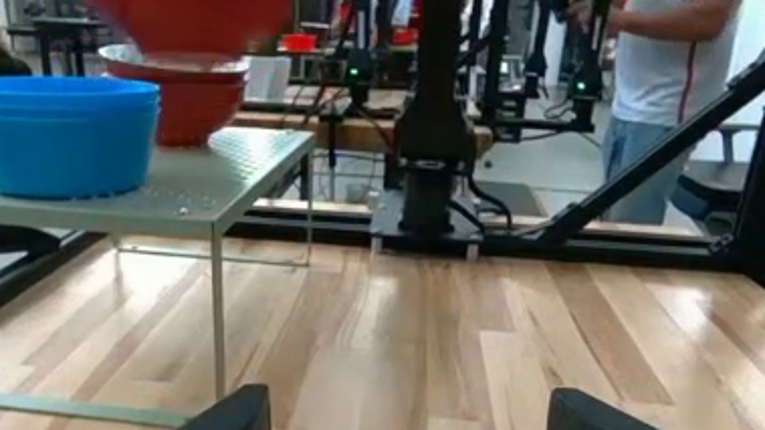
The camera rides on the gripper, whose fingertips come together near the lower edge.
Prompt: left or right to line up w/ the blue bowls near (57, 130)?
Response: Left

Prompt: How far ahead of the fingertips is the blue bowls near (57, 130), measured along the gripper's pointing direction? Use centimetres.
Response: 26.8 centimetres

